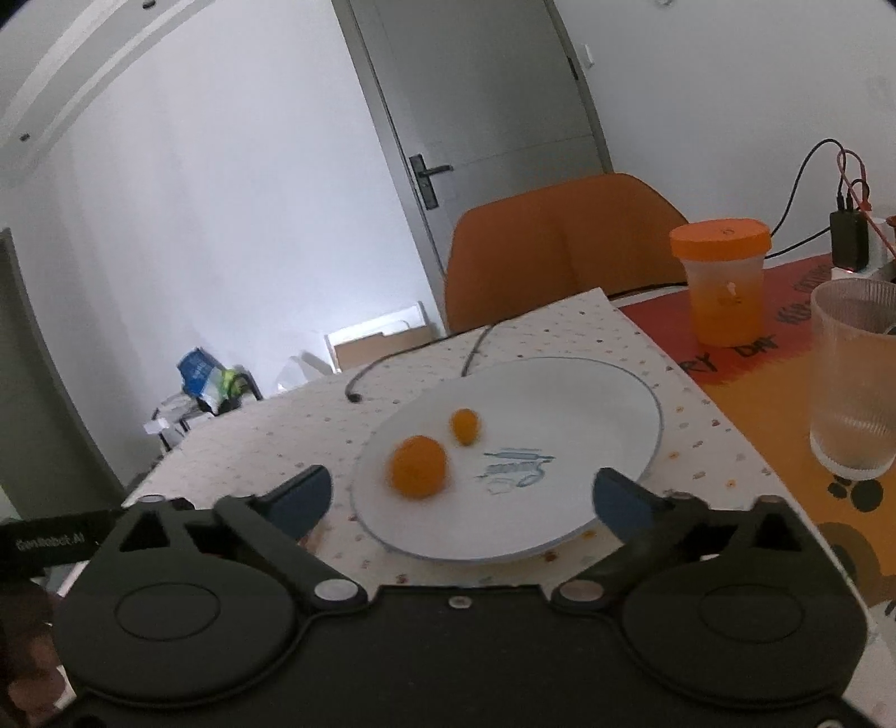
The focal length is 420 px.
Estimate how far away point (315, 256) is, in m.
1.634
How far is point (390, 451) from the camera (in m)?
0.296
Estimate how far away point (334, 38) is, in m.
1.261
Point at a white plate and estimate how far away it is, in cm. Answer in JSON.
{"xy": [558, 420], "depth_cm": 29.9}
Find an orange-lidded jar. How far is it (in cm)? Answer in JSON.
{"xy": [723, 253], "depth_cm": 28.3}
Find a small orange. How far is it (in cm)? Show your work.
Location: (418, 466)
Edges: (417, 435), (417, 498)
Apparent size = 498 - 435 = 63 px
True size ≈ 4.2 cm
Depth = focal length × true size / apparent size = 420 × 4.2 / 63 = 28.0 cm
